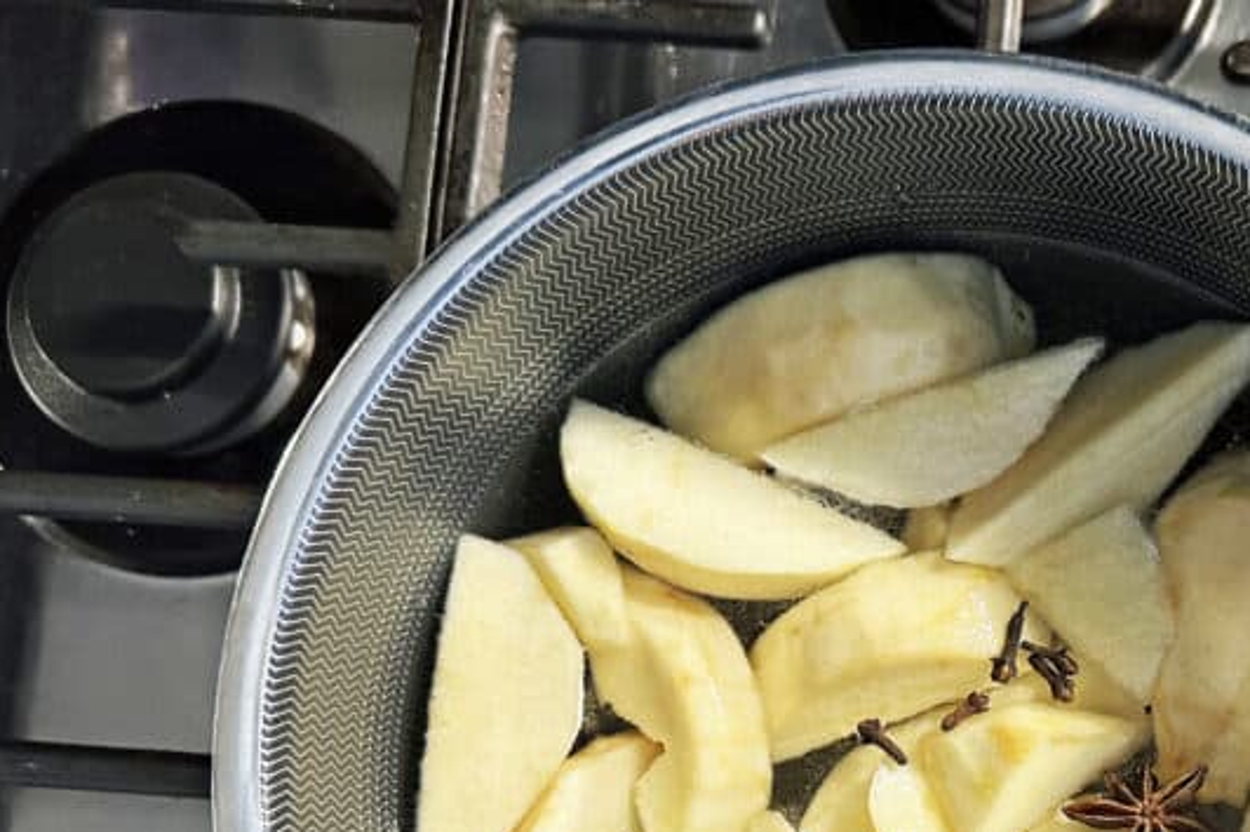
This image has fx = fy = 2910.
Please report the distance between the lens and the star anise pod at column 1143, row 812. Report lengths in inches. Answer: About 21.3 in.
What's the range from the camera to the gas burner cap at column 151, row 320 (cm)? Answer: 55.9 cm from the camera.
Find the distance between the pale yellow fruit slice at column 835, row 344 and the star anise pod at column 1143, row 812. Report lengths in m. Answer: Close to 0.105 m.
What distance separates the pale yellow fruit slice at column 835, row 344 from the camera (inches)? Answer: Its depth is about 21.6 in.
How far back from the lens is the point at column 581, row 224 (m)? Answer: Maybe 0.524 m.
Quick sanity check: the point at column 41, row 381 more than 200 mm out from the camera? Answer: Yes.
